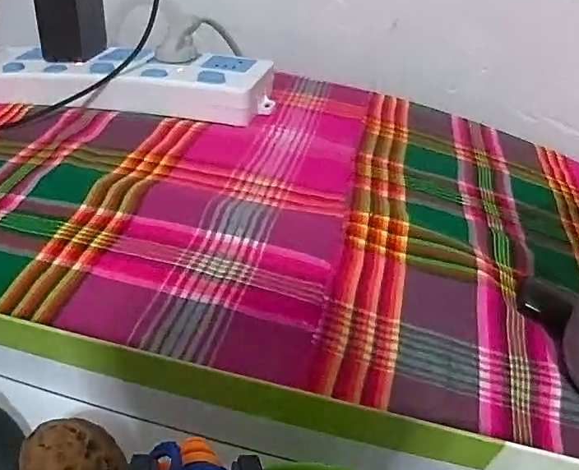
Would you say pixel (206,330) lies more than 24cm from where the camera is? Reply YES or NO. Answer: NO.
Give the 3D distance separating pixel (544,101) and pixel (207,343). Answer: 39.9cm.
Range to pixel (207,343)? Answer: 17.9cm.
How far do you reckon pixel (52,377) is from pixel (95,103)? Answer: 24.6cm.
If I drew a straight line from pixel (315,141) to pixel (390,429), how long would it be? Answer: 22.6cm.
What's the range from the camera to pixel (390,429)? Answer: 12.7cm.
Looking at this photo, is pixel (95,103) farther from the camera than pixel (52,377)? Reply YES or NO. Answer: YES.
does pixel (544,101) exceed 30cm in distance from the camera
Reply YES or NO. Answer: YES.
